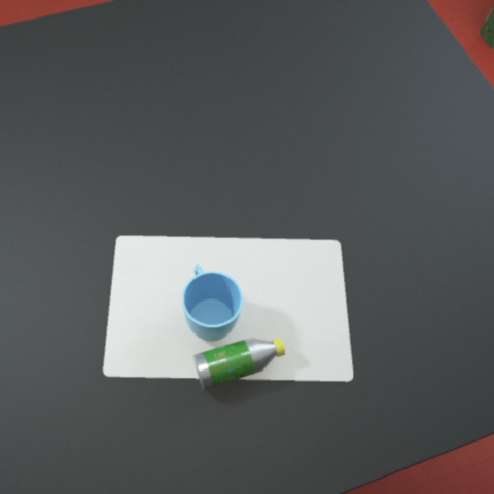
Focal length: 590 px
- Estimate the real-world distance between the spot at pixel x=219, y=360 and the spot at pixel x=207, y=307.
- ~13.0 centimetres
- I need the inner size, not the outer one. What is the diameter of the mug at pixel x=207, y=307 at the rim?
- ~9.2 centimetres
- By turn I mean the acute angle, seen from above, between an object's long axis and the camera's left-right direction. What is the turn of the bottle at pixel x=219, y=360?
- ~19°
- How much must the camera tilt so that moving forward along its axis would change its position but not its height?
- ~62°
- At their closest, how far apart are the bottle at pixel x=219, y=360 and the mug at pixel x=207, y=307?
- ~1.6 centimetres
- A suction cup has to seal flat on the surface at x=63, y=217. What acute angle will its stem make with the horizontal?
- ~90°
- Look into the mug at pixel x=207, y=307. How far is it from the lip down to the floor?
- ~9.3 centimetres
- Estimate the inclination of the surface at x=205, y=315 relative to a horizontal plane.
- ~0°
